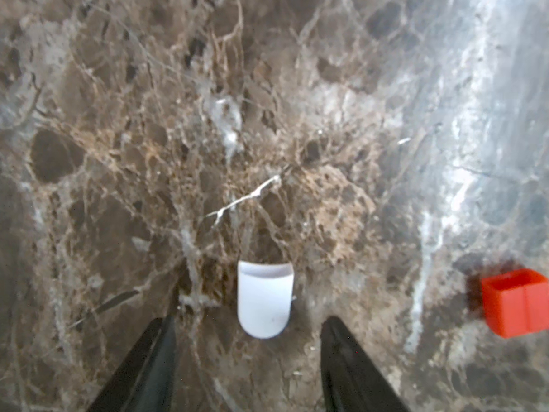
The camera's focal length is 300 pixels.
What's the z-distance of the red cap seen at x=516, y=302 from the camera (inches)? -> 4 in
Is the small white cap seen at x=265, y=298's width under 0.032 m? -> yes
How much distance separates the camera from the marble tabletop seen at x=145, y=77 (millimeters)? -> 92 mm
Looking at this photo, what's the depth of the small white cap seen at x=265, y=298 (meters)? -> 0.10 m
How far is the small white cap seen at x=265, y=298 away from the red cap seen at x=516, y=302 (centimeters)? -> 8 cm
